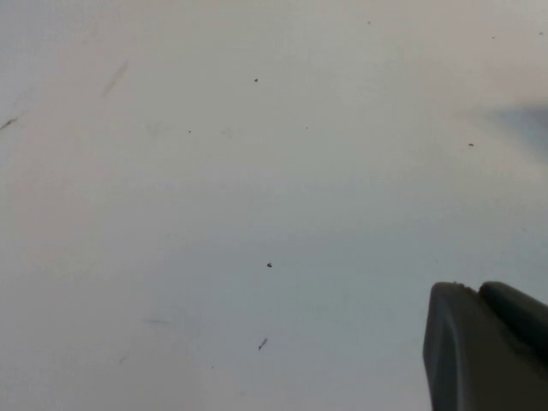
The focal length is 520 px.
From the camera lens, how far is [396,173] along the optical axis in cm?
28.3

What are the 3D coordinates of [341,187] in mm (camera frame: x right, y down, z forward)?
(38, -13, 281)

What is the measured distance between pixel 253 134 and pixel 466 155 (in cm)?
12.1

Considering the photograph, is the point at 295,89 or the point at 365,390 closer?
the point at 365,390

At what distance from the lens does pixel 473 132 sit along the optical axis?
0.295 m

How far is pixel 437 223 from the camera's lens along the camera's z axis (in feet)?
0.861

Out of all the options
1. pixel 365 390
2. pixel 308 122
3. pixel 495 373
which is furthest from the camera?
pixel 308 122

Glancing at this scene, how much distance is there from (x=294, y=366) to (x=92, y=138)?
0.618 ft

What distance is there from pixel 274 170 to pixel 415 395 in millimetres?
138

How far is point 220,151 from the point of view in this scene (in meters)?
0.304

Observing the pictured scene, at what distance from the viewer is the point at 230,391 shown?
0.224 metres

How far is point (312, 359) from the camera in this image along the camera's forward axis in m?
0.229

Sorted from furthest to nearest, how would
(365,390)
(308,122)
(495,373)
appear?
(308,122), (365,390), (495,373)

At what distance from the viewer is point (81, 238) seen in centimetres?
27.9

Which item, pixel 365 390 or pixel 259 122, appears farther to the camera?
pixel 259 122

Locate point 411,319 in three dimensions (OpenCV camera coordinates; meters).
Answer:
(0.063, 0.048, 0.234)

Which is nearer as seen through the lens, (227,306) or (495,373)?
(495,373)

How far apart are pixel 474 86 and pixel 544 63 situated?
4.6 cm

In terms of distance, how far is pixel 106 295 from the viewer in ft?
0.849

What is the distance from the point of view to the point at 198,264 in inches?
10.35

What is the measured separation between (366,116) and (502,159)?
0.258 feet

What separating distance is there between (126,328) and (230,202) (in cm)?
8.4

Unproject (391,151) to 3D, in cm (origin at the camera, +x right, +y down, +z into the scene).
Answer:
(6.8, -3.4, 29.2)
